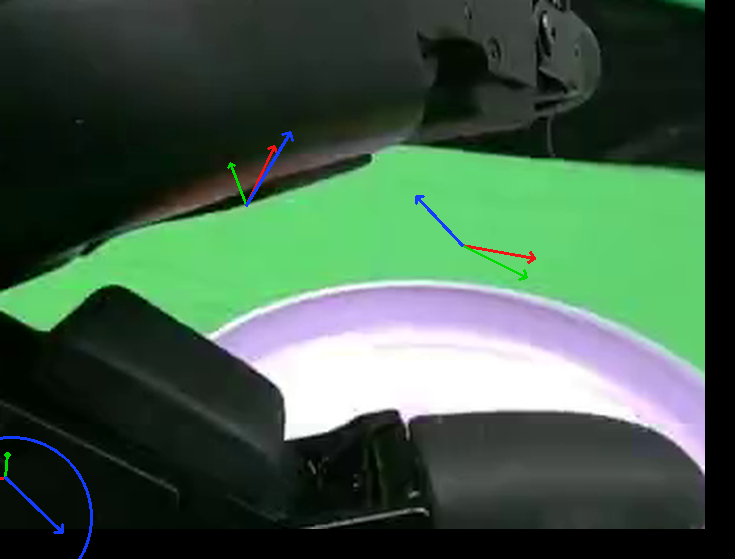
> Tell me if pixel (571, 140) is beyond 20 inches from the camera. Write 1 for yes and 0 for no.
1
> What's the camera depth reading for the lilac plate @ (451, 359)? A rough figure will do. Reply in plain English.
The lilac plate @ (451, 359) has a depth from the camera of 12 inches.
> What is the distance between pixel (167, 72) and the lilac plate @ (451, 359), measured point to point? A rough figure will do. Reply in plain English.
The lilac plate @ (451, 359) lies at a distance from pixel (167, 72) of about 9 inches.
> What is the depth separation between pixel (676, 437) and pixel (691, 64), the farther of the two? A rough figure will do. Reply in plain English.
Measured from the camera, pixel (691, 64) sits behind pixel (676, 437) by 22 inches.
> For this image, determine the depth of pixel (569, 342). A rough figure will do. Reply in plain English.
The camera sees pixel (569, 342) at a depth of 11 inches.
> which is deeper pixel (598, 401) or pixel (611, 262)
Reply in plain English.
From the camera's viewpoint, the farther of pixel (598, 401) and pixel (611, 262) is pixel (611, 262).
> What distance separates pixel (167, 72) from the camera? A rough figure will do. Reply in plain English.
The camera depth at pixel (167, 72) is 3 inches.
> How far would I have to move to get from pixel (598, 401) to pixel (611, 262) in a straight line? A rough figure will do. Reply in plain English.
Straight-line distance, pixel (598, 401) to pixel (611, 262): 6 inches.
